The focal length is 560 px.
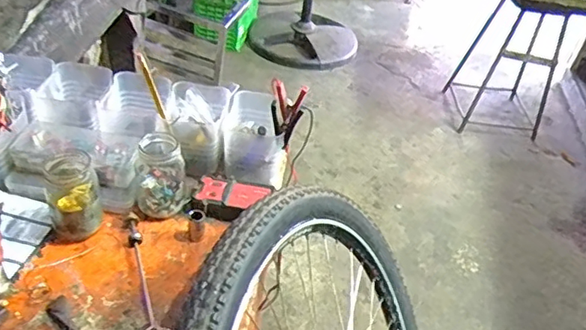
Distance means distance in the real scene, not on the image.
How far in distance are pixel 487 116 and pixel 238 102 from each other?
1307 millimetres

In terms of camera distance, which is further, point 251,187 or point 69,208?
point 251,187

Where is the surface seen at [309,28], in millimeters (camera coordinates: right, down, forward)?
(60, -509, 2104)

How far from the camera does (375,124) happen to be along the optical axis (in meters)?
1.788

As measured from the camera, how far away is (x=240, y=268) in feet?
1.914

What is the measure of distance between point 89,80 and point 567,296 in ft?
3.839

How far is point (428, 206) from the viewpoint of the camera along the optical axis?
1537 millimetres

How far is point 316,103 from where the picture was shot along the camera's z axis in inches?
73.18

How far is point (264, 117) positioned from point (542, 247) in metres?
0.971

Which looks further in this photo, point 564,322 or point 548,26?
point 548,26

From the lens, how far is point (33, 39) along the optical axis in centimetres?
94.5

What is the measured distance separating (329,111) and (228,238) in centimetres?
127.2

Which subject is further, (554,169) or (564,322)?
(554,169)

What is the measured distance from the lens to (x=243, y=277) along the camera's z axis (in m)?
0.584

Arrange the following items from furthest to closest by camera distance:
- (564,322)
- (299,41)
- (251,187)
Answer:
(299,41), (564,322), (251,187)

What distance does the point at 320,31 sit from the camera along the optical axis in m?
2.112

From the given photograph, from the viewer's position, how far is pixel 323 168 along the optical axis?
1647 mm

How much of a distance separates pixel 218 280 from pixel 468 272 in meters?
0.970

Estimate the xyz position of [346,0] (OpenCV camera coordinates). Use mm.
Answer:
(231, -710, 2437)

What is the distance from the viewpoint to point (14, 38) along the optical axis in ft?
3.050

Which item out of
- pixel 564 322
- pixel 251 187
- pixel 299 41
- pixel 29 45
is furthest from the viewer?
pixel 299 41

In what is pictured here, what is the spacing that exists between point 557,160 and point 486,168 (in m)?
0.260

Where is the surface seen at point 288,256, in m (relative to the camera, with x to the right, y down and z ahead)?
(-0.010, 0.214, 1.327)
